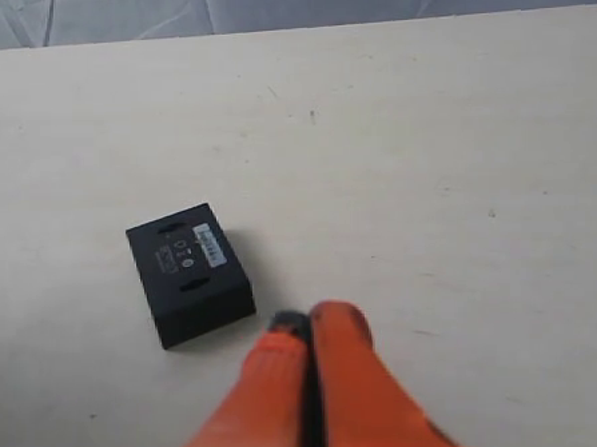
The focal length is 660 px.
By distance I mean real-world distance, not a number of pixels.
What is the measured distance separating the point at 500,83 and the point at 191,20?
1.443 feet

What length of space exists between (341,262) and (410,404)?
1.008 feet

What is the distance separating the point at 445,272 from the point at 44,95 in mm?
434

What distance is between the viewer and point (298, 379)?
0.094m

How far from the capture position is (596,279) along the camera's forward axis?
1.178ft

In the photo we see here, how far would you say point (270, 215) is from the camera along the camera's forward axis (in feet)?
1.435

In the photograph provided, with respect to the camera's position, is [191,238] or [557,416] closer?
[557,416]

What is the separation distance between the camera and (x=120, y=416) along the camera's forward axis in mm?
328

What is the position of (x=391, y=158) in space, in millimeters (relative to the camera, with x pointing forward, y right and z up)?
(472, 68, 47)

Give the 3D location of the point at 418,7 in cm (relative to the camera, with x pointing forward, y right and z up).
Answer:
(76.8, 14.3, 25.7)

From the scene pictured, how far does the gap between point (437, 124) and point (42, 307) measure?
0.304m

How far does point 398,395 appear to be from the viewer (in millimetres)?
89

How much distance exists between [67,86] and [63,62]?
0.064 meters

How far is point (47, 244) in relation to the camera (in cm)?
44.2

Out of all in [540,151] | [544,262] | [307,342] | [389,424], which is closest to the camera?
[389,424]

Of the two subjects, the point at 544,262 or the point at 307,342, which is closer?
the point at 307,342

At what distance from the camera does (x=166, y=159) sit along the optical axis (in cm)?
50.8

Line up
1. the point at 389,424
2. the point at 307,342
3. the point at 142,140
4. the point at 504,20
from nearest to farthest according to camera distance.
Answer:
1. the point at 389,424
2. the point at 307,342
3. the point at 142,140
4. the point at 504,20

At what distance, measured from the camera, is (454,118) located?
1.649 feet

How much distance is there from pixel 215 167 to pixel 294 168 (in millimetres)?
61

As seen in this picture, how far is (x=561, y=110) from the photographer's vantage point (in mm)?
494

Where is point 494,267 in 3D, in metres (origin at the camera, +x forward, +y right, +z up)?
(0.375, 0.111, -0.025)

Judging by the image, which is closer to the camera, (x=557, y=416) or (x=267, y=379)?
(x=267, y=379)
